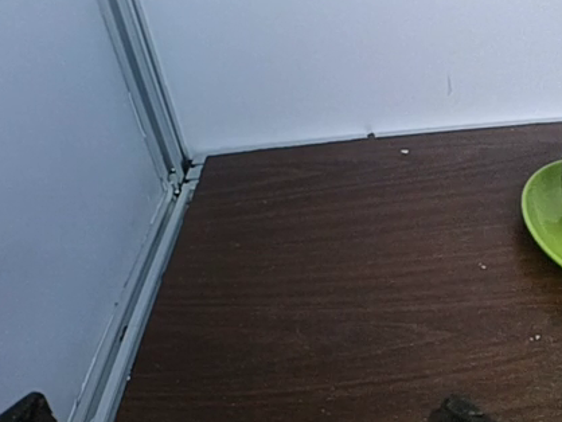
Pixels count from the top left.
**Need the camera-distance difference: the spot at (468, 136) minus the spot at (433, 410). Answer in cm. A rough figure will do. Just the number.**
21

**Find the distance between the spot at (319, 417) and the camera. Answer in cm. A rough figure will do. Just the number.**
23

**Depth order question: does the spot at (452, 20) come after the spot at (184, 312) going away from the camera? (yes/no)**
yes

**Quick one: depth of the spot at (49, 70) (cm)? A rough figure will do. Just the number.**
30

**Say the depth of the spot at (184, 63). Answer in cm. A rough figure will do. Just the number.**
45

